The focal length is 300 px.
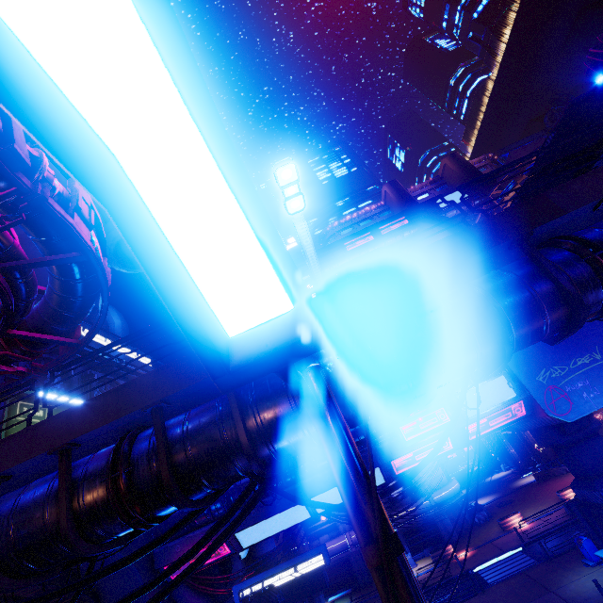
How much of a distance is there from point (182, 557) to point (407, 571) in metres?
7.66

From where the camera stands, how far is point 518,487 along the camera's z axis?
39.9 meters

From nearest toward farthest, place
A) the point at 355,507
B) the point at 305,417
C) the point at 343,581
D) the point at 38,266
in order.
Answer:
the point at 355,507 < the point at 305,417 < the point at 38,266 < the point at 343,581

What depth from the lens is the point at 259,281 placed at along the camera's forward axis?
0.92 meters

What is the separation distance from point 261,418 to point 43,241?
706 cm

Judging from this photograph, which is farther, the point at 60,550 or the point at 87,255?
the point at 87,255

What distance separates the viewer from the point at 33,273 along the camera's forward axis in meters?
8.34

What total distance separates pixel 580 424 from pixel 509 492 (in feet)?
93.8

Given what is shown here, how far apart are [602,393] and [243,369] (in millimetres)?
24599

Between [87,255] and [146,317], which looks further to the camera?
[146,317]

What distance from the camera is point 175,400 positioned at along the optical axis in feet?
20.8

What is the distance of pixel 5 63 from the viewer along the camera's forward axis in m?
0.45

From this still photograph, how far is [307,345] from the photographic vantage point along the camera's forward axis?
96cm

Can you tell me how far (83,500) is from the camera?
5555 mm

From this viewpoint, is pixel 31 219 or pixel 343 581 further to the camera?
pixel 343 581

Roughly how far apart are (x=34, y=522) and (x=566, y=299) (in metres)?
10.6

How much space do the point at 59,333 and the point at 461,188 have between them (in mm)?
12887

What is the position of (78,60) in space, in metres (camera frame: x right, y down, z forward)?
(-0.37, -0.40, 0.50)

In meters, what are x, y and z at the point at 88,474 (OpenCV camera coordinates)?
(-4.11, 3.33, 5.80)

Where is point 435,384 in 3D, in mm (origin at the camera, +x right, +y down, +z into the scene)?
(2414, 1499, 5422)

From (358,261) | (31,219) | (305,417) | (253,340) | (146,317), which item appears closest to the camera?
(253,340)

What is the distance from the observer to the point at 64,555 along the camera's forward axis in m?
5.68

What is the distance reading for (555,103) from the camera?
69.2 metres
